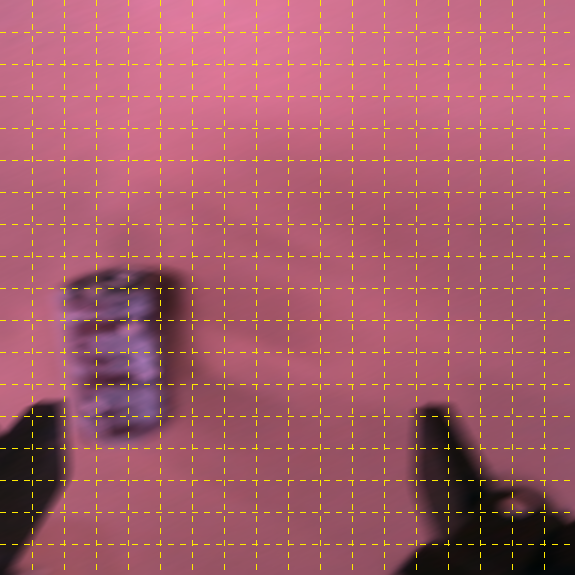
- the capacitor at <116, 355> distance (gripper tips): 4.2 cm.
